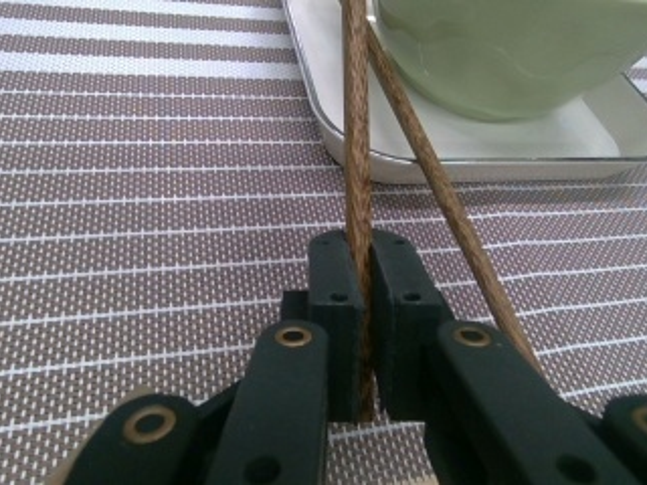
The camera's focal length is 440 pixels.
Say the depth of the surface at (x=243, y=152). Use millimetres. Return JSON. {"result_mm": 155}
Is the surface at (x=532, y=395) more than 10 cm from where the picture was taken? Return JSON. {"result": false}
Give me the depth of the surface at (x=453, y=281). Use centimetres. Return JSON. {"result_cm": 13.6}
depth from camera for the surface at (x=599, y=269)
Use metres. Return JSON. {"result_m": 0.157}
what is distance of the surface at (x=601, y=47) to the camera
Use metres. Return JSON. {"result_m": 0.139}
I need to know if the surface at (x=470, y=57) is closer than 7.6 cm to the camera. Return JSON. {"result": false}
